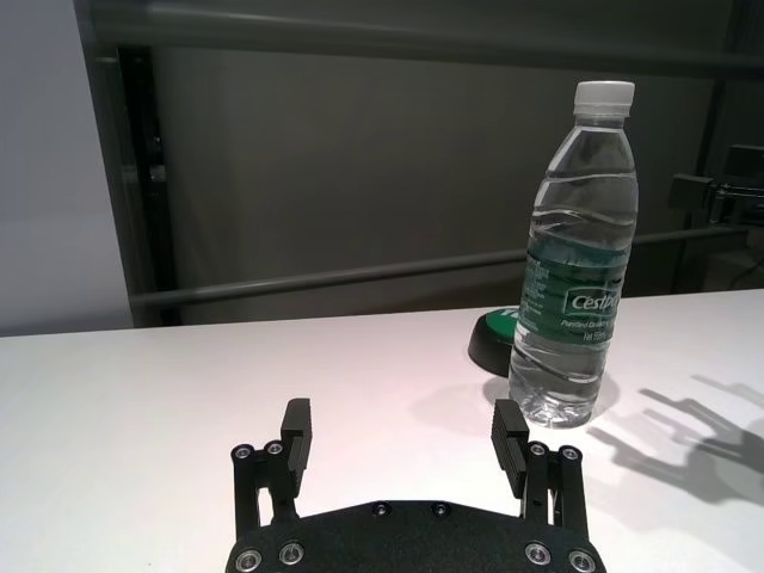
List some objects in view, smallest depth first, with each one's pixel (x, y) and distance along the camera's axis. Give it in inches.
clear plastic water bottle: [583, 228]; 10.6 in
green and black button: [491, 342]; 15.3 in

